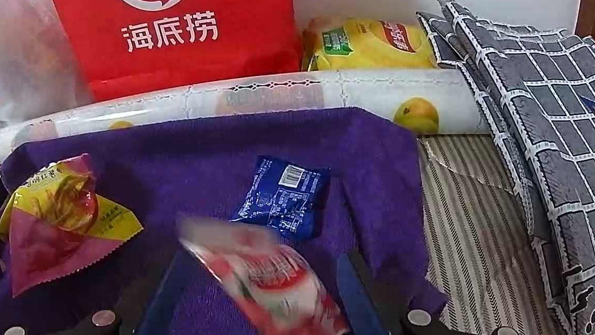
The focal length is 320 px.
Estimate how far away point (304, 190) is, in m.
0.204
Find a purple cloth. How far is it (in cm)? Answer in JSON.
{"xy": [213, 165], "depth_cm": 24.5}
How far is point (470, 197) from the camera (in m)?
0.204
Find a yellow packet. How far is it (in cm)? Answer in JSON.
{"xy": [369, 45], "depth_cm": 28.7}
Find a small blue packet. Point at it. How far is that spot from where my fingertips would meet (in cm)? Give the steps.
Where the fingertips would meet: pixel (261, 261), depth ~ 12.9 cm
Small blue packet: pixel (283, 197), depth ~ 20.1 cm
Forward = object depth - fingertip depth = 20.1 - 12.9 = 7.2 cm
Right of the fingertips ~ 1.4 cm
Down from the fingertips ~ -2.2 cm
Straight-line distance = sqrt(forward**2 + right**2 + down**2) = sqrt(7.2**2 + 1.4**2 + (-2.2)**2) = 7.7 cm
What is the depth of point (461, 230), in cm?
18.7
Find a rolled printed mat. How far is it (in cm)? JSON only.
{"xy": [291, 102], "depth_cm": 23.9}
